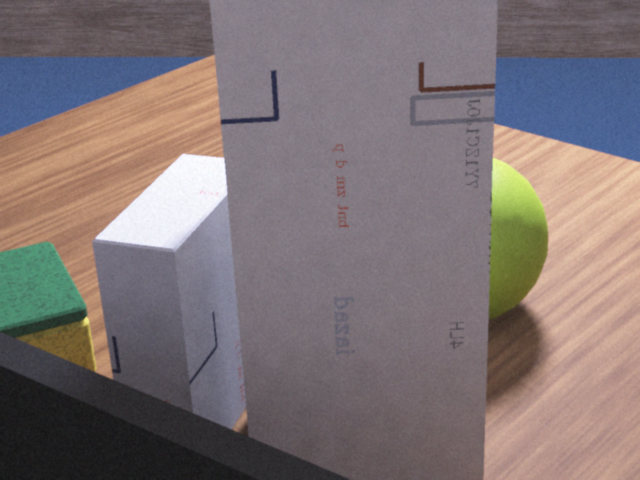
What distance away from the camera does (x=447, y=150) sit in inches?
12.06

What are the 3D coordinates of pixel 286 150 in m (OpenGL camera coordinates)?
(-0.009, 0.023, -0.305)

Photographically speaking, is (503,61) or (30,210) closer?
(30,210)

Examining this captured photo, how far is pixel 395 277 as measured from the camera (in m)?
0.324

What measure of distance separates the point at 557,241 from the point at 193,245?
0.717ft

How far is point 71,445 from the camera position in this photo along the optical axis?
0.314 m

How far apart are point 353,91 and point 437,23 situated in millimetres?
27

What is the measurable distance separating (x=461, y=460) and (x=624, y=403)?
89 millimetres

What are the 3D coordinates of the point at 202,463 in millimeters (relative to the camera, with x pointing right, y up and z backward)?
(-28, -54, -282)

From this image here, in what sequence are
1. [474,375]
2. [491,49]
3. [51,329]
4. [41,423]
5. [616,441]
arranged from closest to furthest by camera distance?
[491,49] < [41,423] < [474,375] < [616,441] < [51,329]

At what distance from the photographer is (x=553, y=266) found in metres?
0.503

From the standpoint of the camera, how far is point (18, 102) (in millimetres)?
2611

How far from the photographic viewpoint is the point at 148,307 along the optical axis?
36.1 centimetres

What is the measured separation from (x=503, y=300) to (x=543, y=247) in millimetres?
26

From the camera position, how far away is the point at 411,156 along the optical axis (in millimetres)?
307

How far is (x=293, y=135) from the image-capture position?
30.3 cm

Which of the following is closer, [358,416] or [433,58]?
[433,58]
